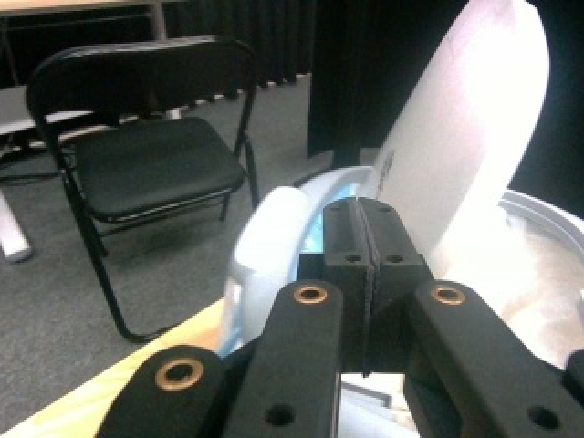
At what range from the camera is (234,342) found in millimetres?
169

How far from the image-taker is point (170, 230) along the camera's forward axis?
146.9 centimetres

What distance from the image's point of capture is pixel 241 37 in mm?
2054

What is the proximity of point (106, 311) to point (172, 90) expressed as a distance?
0.740 m

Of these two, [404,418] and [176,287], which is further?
[176,287]

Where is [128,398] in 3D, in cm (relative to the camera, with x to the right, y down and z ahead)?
(-2.1, 2.3, 5.3)

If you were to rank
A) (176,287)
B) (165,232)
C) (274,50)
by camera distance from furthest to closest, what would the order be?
(274,50)
(165,232)
(176,287)

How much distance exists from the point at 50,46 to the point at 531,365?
6.231ft

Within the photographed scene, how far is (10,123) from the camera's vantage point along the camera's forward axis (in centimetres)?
150.4

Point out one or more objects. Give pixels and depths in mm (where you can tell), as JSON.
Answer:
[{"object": "black folding chair", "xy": [146, 154], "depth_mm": 1052}, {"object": "raised lid", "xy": [466, 137]}]

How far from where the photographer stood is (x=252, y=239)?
0.196 metres

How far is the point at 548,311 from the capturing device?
0.739ft

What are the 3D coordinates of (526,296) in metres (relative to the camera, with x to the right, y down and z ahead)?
(0.151, 0.050, 0.244)

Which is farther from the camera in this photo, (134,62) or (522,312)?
(134,62)

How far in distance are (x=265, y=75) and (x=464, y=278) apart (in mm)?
2216

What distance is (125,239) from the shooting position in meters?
1.431

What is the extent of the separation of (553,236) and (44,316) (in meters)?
1.316

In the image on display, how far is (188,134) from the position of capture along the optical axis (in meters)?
1.138
